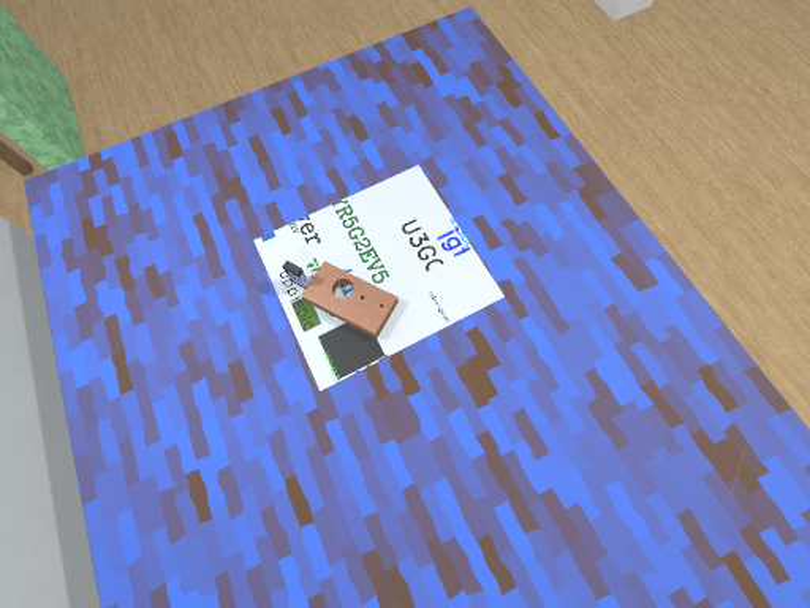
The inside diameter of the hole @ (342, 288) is 31 millimetres.
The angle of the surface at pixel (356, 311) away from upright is 90 degrees.
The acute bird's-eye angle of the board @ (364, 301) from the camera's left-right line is 29 degrees.
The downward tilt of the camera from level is 68 degrees.
